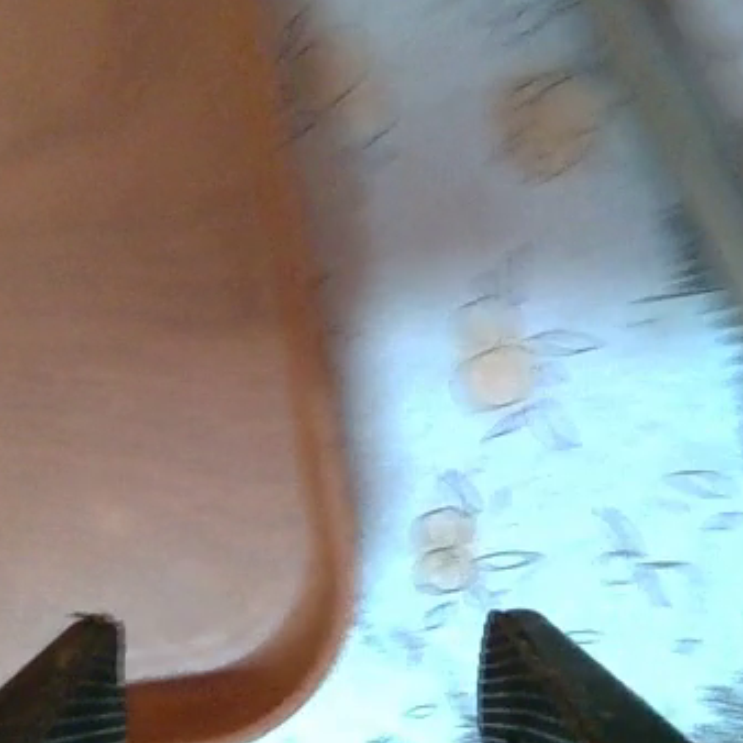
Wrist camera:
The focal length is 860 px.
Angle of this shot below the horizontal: 81°
